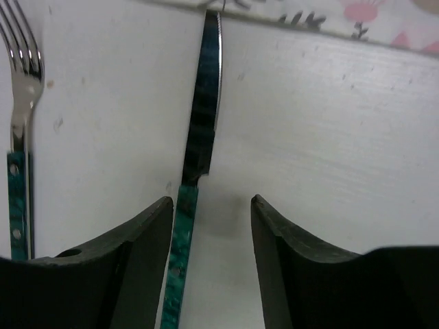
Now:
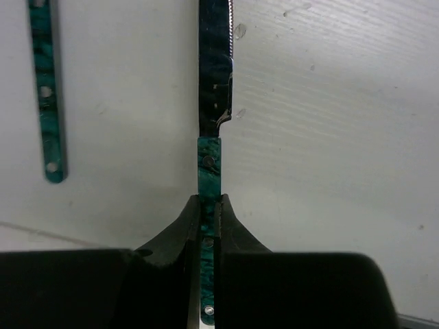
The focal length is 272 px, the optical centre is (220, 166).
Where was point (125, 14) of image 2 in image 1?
[80, 175]
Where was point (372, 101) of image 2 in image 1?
hidden
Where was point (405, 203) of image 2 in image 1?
out of view
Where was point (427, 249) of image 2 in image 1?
out of view
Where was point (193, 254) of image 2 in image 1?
on the gripper
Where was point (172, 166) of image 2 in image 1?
hidden
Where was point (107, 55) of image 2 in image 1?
[66, 205]
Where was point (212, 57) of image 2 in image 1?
moved
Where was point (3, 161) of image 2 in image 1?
out of view
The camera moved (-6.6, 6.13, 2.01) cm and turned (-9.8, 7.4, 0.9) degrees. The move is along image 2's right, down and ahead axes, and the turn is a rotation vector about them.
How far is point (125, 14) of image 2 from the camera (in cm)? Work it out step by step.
Match in image 1: (80, 175)
Lens distortion: small
Without the rotation = (80, 175) rotated by (9.8, -7.4, -0.9) degrees = (30, 130)
Disparity in y = 130 − 14 = 116 px
Pixels from centre = 130 − 166 = -36 px
Depth = (focal length × move down − pixels from centre × move ahead) / disparity = (272 × 6.13 − (-36) × 2.01) / 116 = (1667.36 − (-72.36)) / 116 = 1739.72 / 116 = 15.0 cm
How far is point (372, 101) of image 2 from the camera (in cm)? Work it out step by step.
Match in image 1: hidden, so can't triangulate
Depth by eye ≈ 16.1 cm
